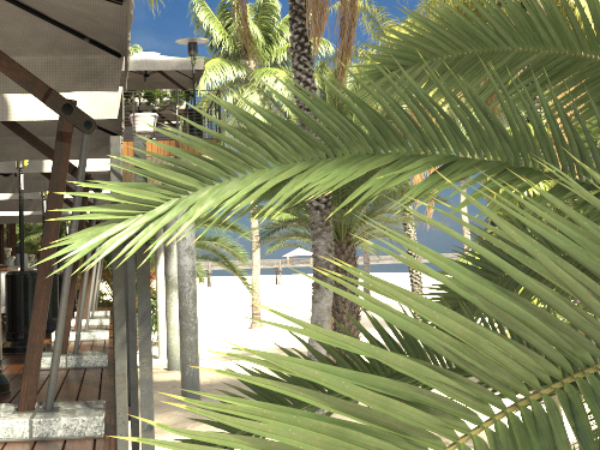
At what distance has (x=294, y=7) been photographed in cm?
1801

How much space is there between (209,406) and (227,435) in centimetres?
3

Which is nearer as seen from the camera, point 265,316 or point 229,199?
point 229,199

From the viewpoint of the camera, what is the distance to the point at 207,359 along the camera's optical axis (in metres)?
30.7

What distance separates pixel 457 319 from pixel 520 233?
0.61 ft

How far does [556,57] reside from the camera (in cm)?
347

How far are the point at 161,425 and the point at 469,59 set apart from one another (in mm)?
2846

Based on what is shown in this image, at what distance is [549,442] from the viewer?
3.93 ft

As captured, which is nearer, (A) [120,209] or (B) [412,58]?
(A) [120,209]

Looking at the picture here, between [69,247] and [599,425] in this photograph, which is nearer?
[599,425]

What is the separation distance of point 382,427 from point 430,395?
74 millimetres

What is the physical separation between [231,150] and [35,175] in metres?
10.2

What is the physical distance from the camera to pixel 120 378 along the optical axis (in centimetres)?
261

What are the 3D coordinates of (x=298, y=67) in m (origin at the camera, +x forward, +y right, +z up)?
(18.04, -0.03, 2.68)

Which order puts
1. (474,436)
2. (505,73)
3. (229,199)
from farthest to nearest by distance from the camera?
(505,73) → (229,199) → (474,436)

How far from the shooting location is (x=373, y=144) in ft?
8.41

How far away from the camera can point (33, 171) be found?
32.8 feet

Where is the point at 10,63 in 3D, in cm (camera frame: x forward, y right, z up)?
(457, -127, 71)

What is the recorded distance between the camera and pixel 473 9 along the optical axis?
2036cm

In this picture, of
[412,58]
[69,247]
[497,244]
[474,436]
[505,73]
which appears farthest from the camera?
[412,58]

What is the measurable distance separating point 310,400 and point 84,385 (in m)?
5.43

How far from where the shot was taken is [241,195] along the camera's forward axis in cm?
245

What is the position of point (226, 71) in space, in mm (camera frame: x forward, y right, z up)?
(47479, -3318, 6914)
